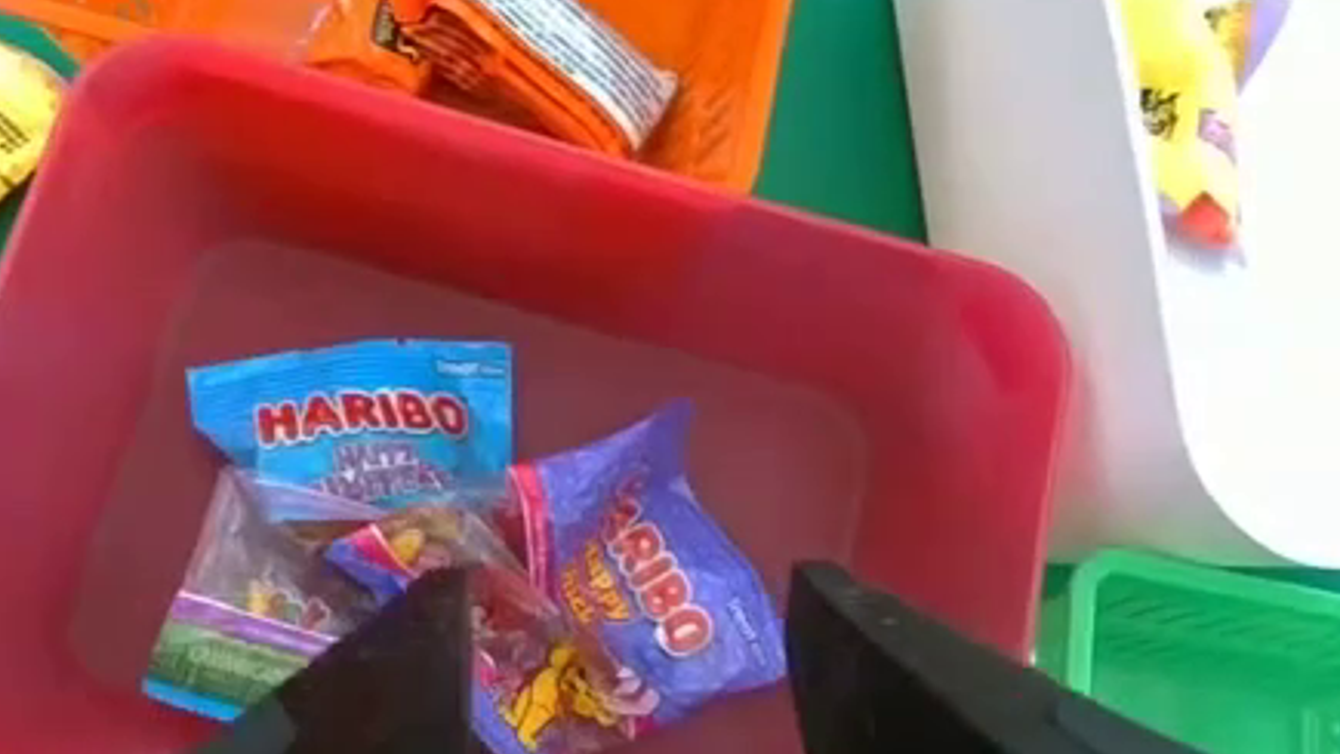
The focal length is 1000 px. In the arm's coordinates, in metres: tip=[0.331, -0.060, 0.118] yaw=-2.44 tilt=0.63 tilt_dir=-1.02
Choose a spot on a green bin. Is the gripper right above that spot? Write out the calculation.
Green bin: at (1301, 687)
Going straight down, the gripper lands at: (527, 674)
Error right in the image: about 0.179 m
Error up in the image: about -0.002 m
Image right, in the arm's axes = (cos(yaw), sin(yaw)) = (cos(-2.44), sin(-2.44)) = (-0.764, -0.645)
Image up, in the arm's axes = (-sin(yaw), cos(yaw)) = (0.645, -0.764)
Move = error right * image right + error up * image up = 0.179 * (-0.764, -0.645) + (-0.002) * (0.645, -0.764) = (-0.138, -0.114) m
Goal = tip + move = (0.331, -0.060) + (-0.138, -0.114) = (0.193, -0.174) m
Distance to move = sqrt((-0.138)^2 + (-0.114)^2) = 0.179 m
Lined up (within 0.02 m)? 0.179 >= 0.02, so no
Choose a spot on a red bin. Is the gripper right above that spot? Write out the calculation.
Red bin: at (466, 272)
Going straight down, the gripper lands at: (527, 674)
Error right in the image: about -0.014 m
Error up in the image: about 0.090 m
Image right, in the arm's axes = (cos(yaw), sin(yaw)) = (cos(-2.44), sin(-2.44)) = (-0.764, -0.645)
Image up, in the arm's axes = (-sin(yaw), cos(yaw)) = (0.645, -0.764)
Move = error right * image right + error up * image up = -0.014 * (-0.764, -0.645) + 0.090 * (0.645, -0.764) = (0.069, -0.060) m
Goal = tip + move = (0.331, -0.060) + (0.069, -0.060) = (0.400, -0.120) m
Distance to move = sqrt(0.069^2 + (-0.060)^2) = 0.091 m
Lined up (within 0.02 m)? 0.091 >= 0.02, so no
